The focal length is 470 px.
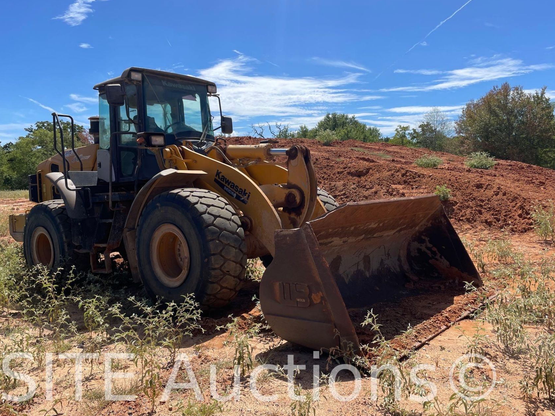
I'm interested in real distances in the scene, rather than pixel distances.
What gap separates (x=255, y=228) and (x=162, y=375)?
1.82 meters

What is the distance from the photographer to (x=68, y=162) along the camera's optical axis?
7397 mm

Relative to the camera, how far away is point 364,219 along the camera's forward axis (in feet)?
14.7

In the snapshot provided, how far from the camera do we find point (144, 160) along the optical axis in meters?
6.02

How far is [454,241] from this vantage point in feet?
17.6

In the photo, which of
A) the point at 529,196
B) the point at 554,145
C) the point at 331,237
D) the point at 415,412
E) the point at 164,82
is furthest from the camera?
the point at 554,145

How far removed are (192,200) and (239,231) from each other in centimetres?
56

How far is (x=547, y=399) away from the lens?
9.95ft

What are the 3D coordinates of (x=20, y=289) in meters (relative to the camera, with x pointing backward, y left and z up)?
(-6.32, 3.45, -1.10)

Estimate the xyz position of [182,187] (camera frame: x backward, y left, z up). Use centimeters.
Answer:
(-534, 108, 24)

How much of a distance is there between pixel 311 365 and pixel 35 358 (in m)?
2.30

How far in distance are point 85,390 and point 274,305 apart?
153 cm

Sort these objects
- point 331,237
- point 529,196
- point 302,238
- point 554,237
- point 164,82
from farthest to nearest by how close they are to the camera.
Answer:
1. point 529,196
2. point 554,237
3. point 164,82
4. point 331,237
5. point 302,238

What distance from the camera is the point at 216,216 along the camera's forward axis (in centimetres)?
462

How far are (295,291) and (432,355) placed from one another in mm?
1216

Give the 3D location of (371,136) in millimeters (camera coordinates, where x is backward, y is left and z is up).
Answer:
(-31082, -6259, 4778)

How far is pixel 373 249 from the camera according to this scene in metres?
5.09

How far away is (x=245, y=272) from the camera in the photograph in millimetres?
4747

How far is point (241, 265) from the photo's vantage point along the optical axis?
4656mm

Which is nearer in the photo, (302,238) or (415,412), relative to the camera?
(415,412)

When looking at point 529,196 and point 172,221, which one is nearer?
point 172,221

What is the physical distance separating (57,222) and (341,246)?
4169 mm

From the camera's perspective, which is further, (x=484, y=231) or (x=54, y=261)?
(x=484, y=231)
